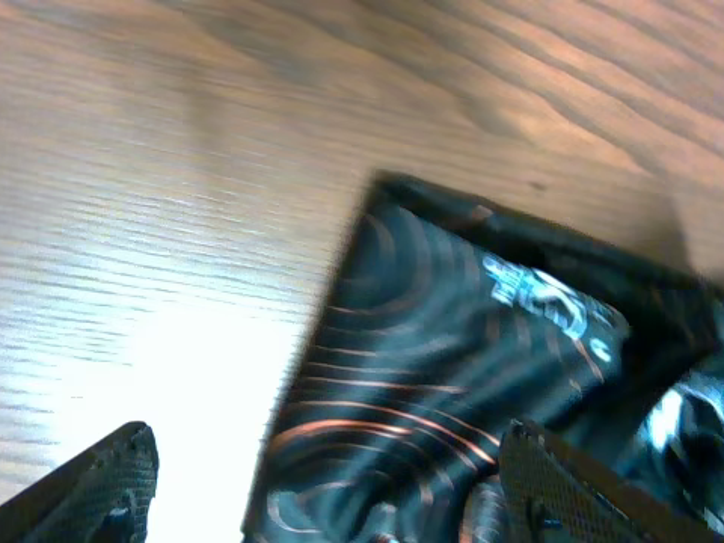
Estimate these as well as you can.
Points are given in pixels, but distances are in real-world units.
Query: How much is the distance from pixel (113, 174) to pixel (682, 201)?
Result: The direct distance between pixel (113, 174) and pixel (682, 201) works out to 26 centimetres.
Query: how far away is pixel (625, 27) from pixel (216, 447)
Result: In the real scene, pixel (216, 447) and pixel (625, 27) are separated by 26 centimetres, point to point.
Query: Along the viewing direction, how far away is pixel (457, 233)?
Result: Looking through the camera, pixel (457, 233) is about 22 centimetres away.
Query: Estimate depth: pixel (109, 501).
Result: From where the picture was taken, pixel (109, 501) is about 8 centimetres away.
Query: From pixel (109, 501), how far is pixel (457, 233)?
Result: Measured in 3D, the distance from pixel (109, 501) to pixel (457, 233) is 17 centimetres.
